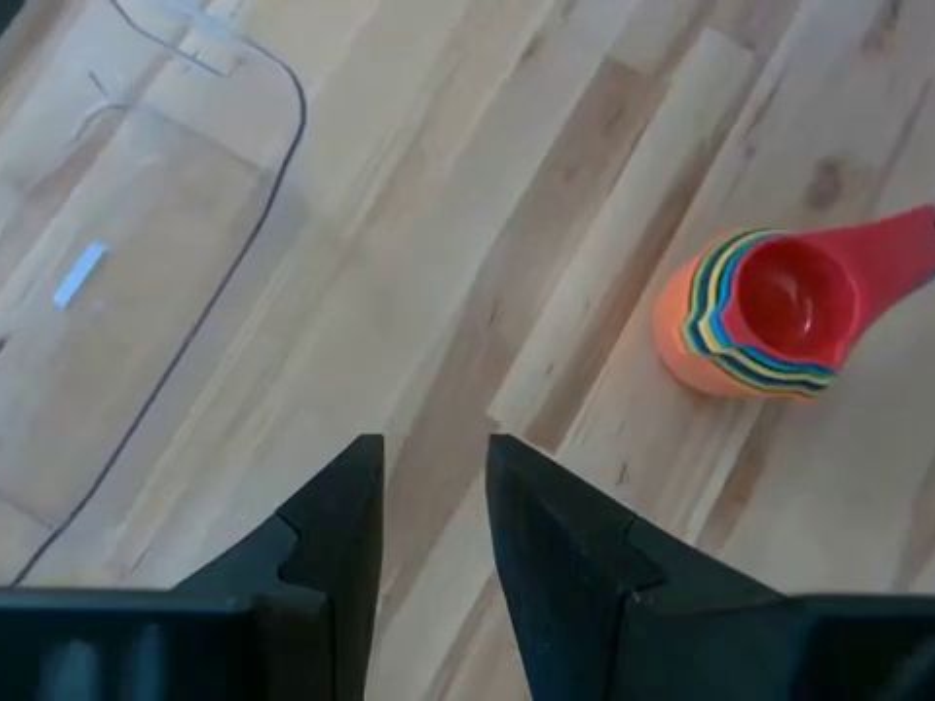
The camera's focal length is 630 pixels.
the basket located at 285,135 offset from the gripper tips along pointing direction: 0.297 m
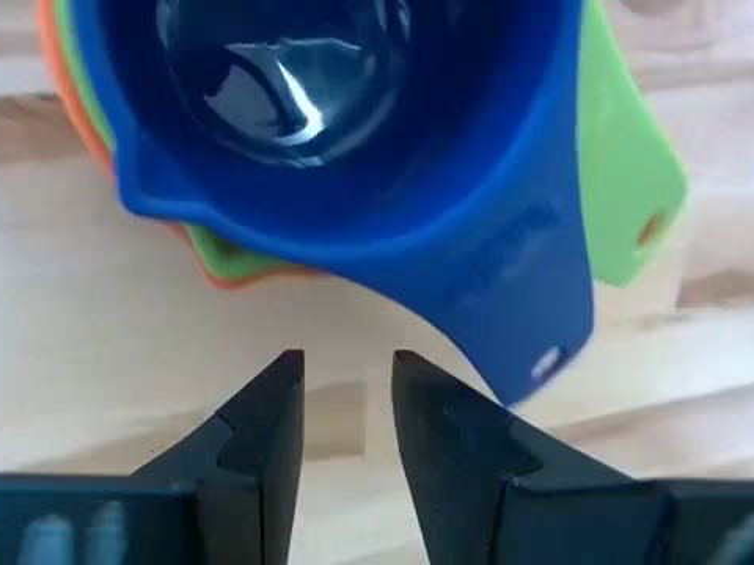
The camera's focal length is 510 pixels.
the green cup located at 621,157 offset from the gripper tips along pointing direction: 0.007 m
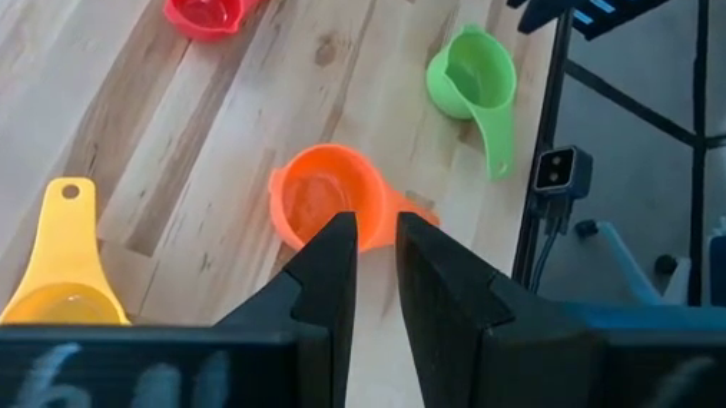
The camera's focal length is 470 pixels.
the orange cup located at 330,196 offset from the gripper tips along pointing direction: 0.264 m
